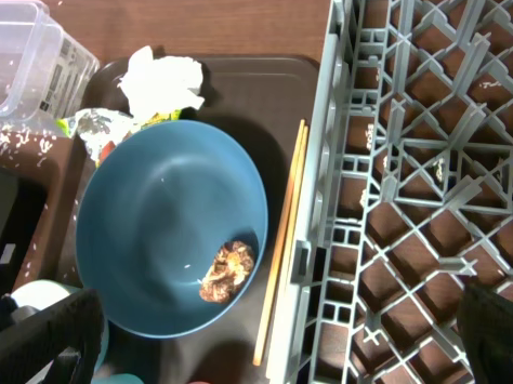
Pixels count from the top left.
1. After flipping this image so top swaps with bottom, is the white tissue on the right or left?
Left
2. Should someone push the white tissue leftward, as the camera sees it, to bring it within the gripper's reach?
No
